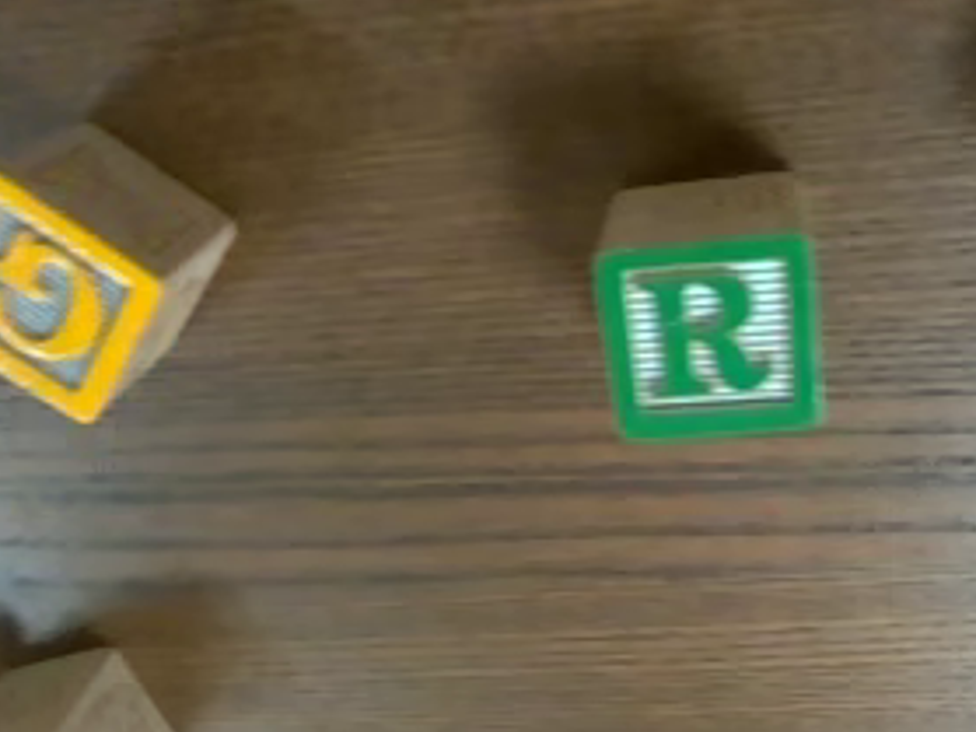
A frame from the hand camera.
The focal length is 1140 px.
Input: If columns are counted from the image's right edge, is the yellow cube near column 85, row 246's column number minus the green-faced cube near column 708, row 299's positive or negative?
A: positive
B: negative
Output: A
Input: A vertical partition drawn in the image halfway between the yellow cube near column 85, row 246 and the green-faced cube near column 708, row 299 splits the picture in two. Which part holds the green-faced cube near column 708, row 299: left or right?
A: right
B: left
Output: A
